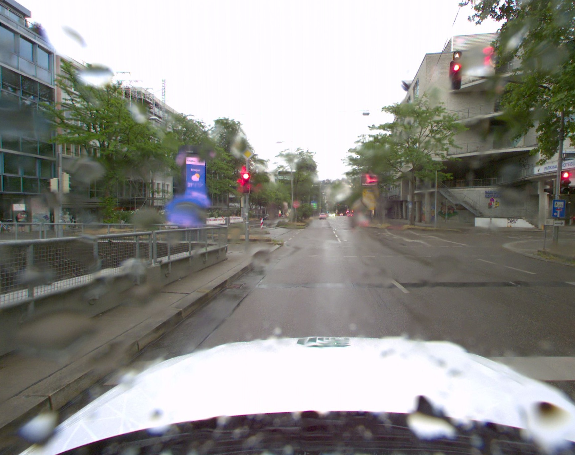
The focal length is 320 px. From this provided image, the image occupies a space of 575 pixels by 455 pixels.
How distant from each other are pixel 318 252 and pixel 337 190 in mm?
28938

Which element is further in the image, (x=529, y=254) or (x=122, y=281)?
(x=529, y=254)

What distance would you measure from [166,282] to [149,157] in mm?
26883

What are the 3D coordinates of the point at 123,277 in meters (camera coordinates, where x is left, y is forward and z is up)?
(2.63, 5.59, -0.79)

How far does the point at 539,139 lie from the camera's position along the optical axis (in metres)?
13.3

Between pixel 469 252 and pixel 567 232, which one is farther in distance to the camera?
pixel 567 232

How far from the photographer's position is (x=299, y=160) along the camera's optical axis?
4962 cm

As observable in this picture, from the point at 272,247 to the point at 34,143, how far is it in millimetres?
25010

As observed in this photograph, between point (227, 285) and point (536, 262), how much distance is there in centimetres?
967

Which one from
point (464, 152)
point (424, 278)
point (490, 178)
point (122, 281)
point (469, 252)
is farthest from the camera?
point (490, 178)

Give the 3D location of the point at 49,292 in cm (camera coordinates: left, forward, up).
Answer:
(271, 406, -74)

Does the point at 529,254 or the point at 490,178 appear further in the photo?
the point at 490,178

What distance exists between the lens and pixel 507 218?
3320cm

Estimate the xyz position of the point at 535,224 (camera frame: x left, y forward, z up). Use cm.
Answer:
(-2615, 3140, 34)

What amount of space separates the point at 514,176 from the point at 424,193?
1677 centimetres

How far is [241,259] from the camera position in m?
10.5

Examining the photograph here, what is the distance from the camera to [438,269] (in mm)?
8948

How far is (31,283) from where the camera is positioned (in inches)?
152

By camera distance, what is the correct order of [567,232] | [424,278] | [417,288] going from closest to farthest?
1. [417,288]
2. [424,278]
3. [567,232]

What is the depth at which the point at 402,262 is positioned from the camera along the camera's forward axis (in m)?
10.3

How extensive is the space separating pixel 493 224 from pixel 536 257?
90.5 feet

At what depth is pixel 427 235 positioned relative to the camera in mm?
25039

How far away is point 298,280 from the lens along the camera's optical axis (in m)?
7.75
